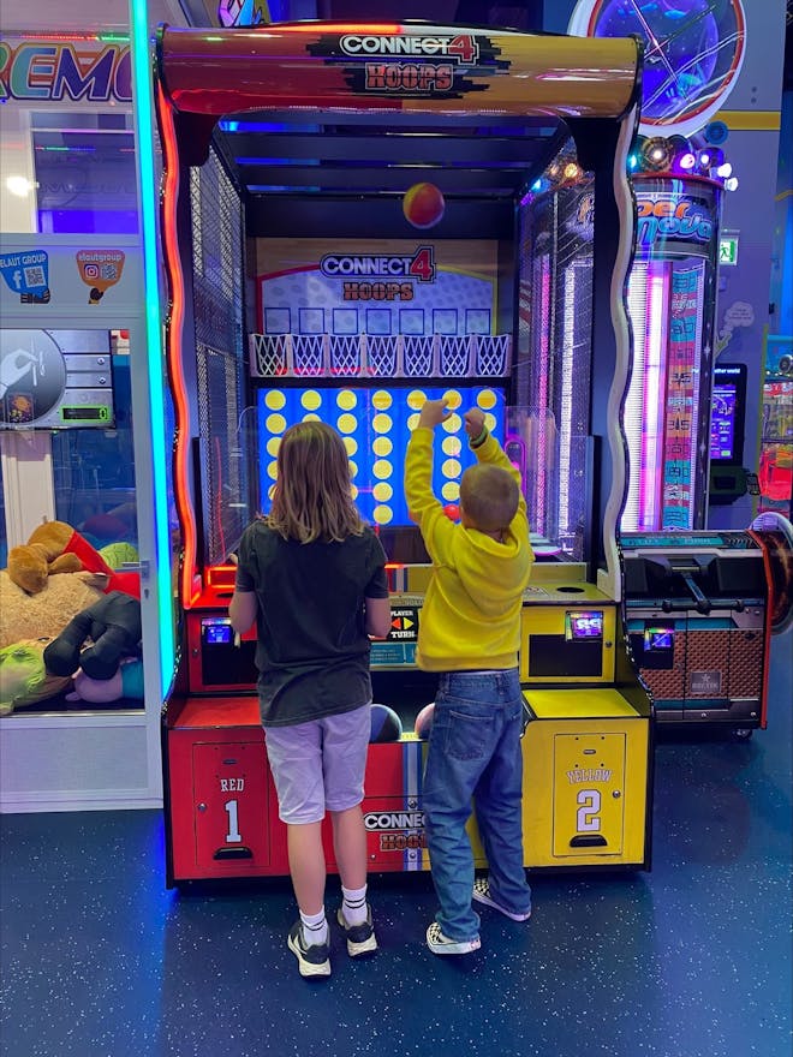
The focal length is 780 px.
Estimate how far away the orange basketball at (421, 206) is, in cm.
345.9
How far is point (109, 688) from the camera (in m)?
3.242
